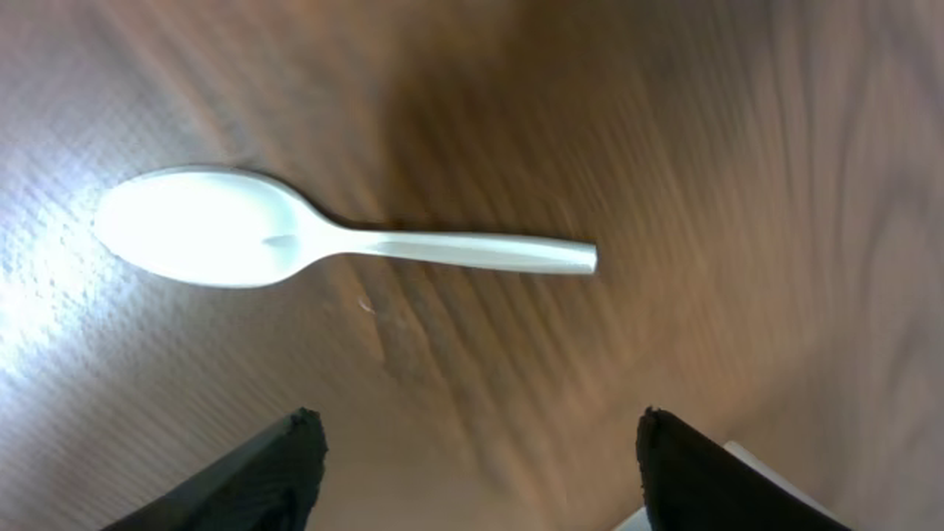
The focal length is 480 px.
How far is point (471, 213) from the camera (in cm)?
17.8
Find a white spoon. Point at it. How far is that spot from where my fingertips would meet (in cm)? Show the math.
Where the fingertips would meet: at (470, 435), depth: about 9.5 cm
White spoon: at (211, 226), depth: about 14.8 cm
Ahead = object depth - fingertip depth = 14.8 - 9.5 = 5.3 cm
Right of the fingertips: about -8.1 cm
Down from the fingertips: about -4.6 cm
Straight-line distance = sqrt(ahead^2 + right^2 + down^2) = sqrt(5.3^2 + (-8.1)^2 + (-4.6)^2) = 10.7 cm
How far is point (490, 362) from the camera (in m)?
0.205
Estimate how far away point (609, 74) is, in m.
0.175
